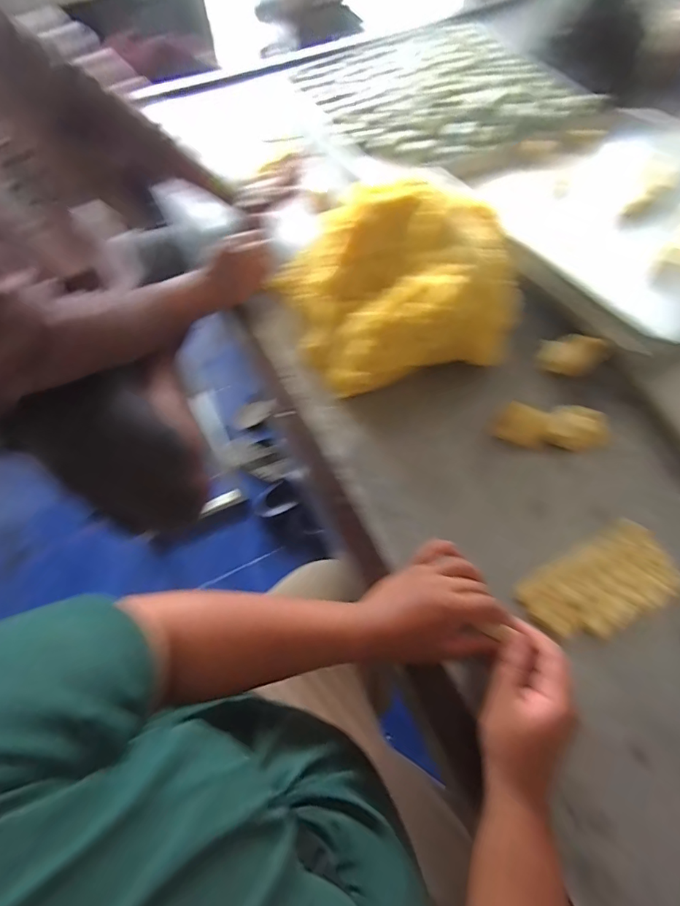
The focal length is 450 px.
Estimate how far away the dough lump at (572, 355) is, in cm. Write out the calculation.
Opposite edges: (536, 354), (608, 354)
True span ≈ 9.7 cm
Span in pixels = 608 - 536 = 72 px
Depth = focal length · true span / span in pixels = 450 · 9.7 / 72 = 60.6 cm
